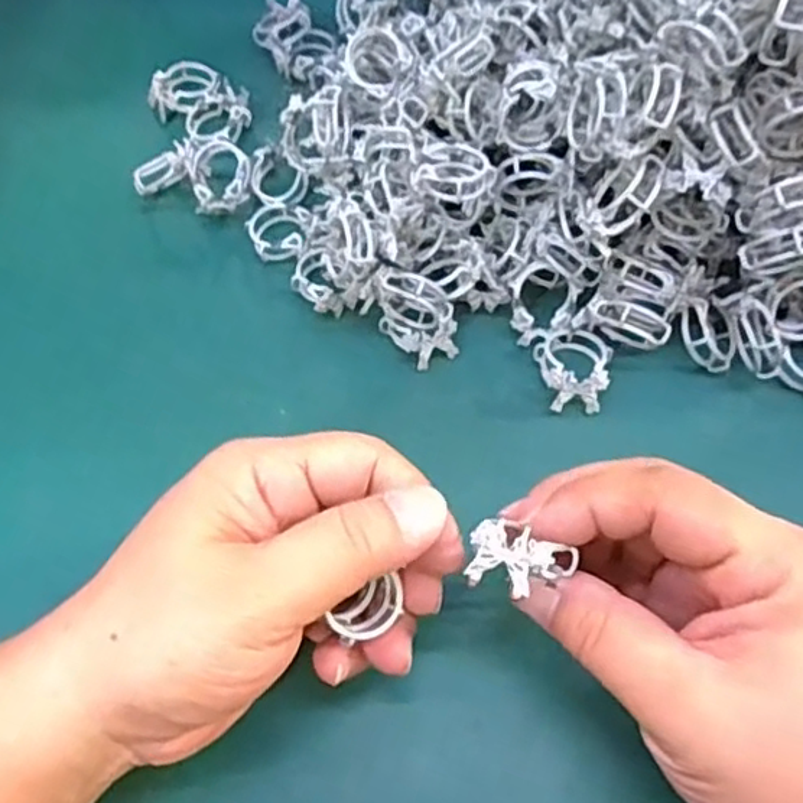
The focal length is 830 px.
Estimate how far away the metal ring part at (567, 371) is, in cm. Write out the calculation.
Edge pixels: (559, 329), (559, 413)
Actual size: about 3.1 cm
Size in the image = 413 - 329 = 84 px
Depth = focal length * actual size / size in the image = 830 * 3.1 / 84 = 30.6 cm
